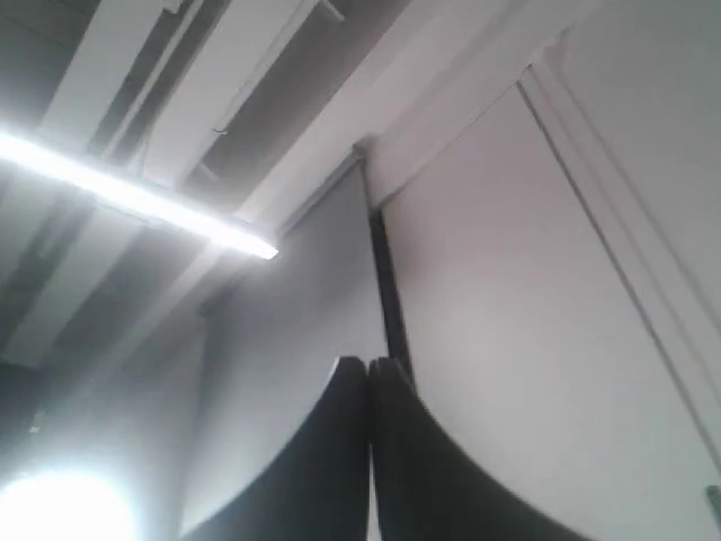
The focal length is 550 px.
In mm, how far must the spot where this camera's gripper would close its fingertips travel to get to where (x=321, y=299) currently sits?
2086

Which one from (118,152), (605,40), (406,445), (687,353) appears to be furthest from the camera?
(118,152)

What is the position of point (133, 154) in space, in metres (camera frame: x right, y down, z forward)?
(-1.168, -0.464, 2.890)

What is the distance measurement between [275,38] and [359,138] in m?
0.561

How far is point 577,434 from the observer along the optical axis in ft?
3.823

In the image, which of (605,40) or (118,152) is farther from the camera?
(118,152)

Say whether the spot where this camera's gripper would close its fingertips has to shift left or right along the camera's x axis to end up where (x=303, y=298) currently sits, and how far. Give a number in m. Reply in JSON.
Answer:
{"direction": "left", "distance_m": 0.233}

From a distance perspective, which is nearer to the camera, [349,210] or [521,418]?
[521,418]

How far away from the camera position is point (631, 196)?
124.7 centimetres

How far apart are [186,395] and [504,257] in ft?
7.075

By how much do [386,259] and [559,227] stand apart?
73.9 centimetres

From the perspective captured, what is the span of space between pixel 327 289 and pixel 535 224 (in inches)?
37.86

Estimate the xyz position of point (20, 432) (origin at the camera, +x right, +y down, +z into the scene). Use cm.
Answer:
(-225.3, 124.8, 373.1)

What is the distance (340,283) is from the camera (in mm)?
2122

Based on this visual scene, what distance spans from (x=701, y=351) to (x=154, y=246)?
3.075 m

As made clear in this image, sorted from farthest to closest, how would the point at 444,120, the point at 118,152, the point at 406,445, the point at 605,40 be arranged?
the point at 118,152
the point at 444,120
the point at 605,40
the point at 406,445

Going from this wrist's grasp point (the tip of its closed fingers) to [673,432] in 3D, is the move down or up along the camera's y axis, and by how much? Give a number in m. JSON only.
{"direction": "down", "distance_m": 0.307}

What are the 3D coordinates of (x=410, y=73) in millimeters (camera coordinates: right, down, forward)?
(214, -715, 2328)

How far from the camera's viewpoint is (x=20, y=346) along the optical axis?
12.429 ft

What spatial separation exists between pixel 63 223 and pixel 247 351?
4.833 feet

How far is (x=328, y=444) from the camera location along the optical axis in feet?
0.254

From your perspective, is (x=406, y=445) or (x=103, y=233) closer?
(x=406, y=445)

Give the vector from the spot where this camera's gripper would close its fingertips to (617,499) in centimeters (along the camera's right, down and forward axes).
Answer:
(48.5, 44.6, 93.1)

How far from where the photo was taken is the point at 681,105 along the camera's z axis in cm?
120.3

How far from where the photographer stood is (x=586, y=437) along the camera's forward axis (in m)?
1.147

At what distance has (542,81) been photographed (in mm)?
1649

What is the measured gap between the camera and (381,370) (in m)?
0.105
